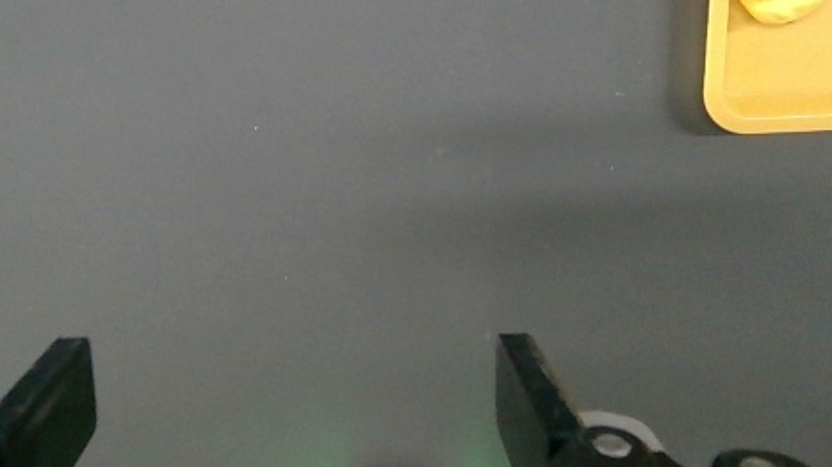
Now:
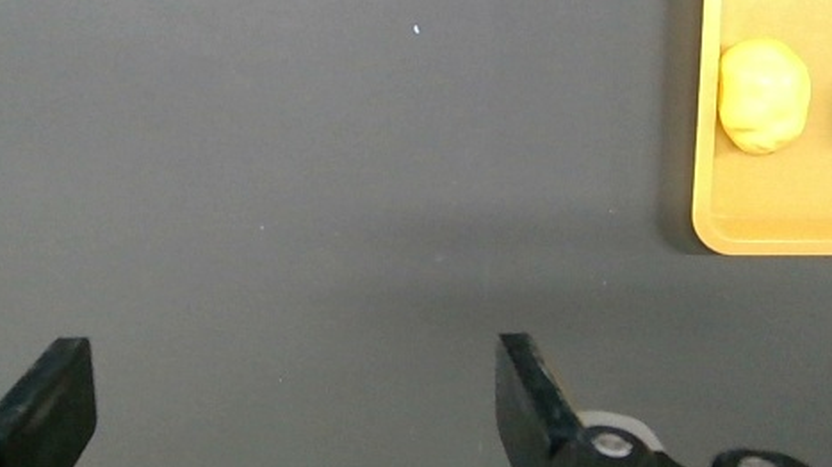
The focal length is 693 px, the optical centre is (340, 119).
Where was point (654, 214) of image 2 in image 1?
[664, 95]
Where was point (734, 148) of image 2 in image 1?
[751, 20]
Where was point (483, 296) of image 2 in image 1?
[486, 188]
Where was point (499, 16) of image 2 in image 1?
out of view
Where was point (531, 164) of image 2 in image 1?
[532, 49]
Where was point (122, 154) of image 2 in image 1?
[107, 61]
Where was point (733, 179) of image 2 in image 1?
[749, 53]
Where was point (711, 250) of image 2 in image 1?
[725, 130]
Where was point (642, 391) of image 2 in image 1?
[651, 275]
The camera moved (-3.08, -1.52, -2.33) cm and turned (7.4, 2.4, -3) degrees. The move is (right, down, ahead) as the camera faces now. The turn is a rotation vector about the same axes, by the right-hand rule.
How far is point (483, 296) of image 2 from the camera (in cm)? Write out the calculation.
Same point in image 1: (486, 188)
Lens distortion: small
With the camera's turn undone = (486, 188) rotated by (-7.4, -2.4, 3) degrees = (453, 286)
Parallax in x = 453 - 483 = -30 px
Pixels from centre = 453 - 340 = 113 px
Depth = (focal length · move right - pixels from centre · move ahead) / parallax = (693 · (-3.08) - 113 · (-2.33)) / (-30) = (-2134.44 - (-263.29)) / (-30) = -1871.15 / (-30) = 62.4 cm
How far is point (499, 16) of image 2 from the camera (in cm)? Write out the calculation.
Same point in image 1: out of view, so can't triangulate
Estimated depth ≈ 58.4 cm
